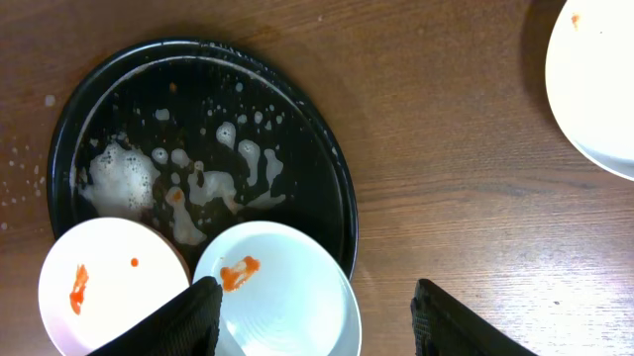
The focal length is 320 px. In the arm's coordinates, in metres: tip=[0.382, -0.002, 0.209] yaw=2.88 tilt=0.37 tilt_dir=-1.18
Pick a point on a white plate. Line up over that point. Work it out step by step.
White plate: at (129, 290)
Spot straight below the gripper: (367, 184)
Error right in the image ≈ -0.277 m
Error up in the image ≈ -0.141 m
Image right, in the arm's axes = (cos(yaw), sin(yaw)) = (cos(2.88), sin(2.88)) = (-0.966, 0.259)
Image up, in the arm's axes = (-sin(yaw), cos(yaw)) = (-0.259, -0.966)
Move = error right × image right + error up × image up = -0.277 × (-0.966, 0.259) + (-0.141) × (-0.259, -0.966) = (0.304, 0.064) m
Goal = tip + move = (0.382, -0.002) + (0.304, 0.064) = (0.686, 0.062) m
Length of the move = √(0.304² + 0.064²) = 0.311 m
Lined up to begin with (within 0.02 m)? 0.311 ≥ 0.02, so no
